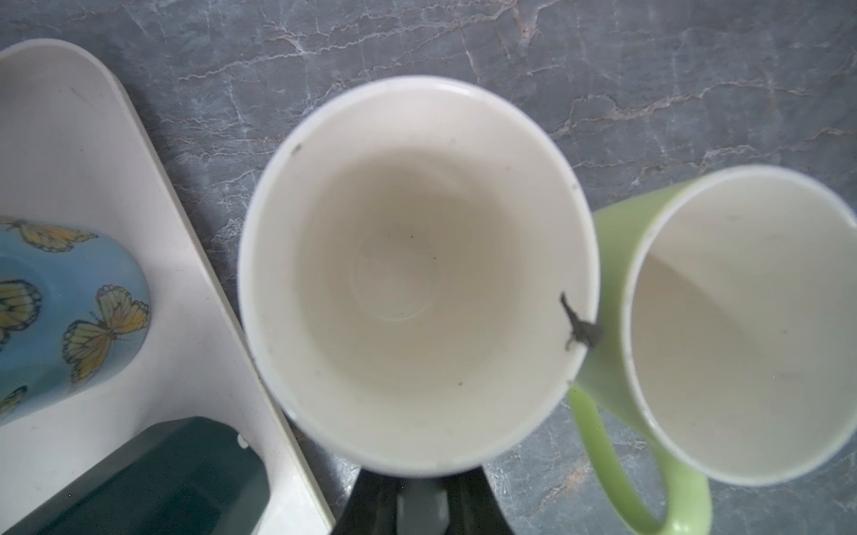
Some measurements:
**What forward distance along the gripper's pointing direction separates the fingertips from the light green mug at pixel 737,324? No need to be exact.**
0.03 meters

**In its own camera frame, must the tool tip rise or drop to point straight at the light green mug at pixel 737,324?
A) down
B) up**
B

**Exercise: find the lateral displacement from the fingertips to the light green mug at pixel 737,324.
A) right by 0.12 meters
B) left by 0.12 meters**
A

